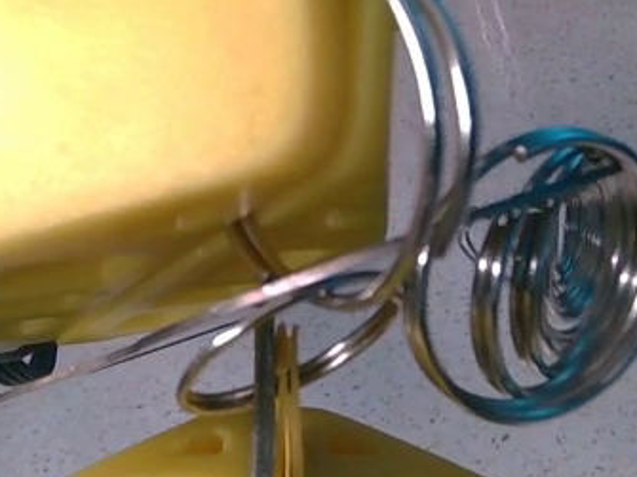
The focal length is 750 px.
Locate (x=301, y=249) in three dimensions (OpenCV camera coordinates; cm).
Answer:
(-0.2, 0.1, 6.3)

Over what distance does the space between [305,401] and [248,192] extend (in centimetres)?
43.6

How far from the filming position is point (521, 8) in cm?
68.4

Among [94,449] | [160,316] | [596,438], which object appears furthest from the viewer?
[94,449]

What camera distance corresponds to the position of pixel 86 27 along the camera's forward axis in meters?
0.04

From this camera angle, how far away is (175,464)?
0.254 feet

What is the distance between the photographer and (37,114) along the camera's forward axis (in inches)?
1.77

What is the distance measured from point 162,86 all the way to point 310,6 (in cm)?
1.0

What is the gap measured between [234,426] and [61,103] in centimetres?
5.1

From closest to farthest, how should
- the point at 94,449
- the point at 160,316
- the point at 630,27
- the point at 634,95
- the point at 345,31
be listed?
1. the point at 345,31
2. the point at 160,316
3. the point at 94,449
4. the point at 634,95
5. the point at 630,27

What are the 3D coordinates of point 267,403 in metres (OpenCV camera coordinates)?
(-0.005, 0.017, 0.077)

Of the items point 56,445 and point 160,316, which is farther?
point 56,445

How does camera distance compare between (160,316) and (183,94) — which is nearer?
(183,94)

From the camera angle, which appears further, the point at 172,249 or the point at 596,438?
the point at 596,438

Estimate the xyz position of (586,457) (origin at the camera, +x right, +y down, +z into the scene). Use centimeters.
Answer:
(13.2, 10.7, 38.8)

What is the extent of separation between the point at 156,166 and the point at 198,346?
50.6cm

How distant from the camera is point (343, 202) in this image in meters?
0.05

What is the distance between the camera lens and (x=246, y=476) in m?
0.07

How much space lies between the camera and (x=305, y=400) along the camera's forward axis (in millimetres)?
471

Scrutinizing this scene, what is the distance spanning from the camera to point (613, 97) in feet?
1.83

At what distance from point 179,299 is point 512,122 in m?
0.54

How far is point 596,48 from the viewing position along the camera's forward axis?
1.983ft
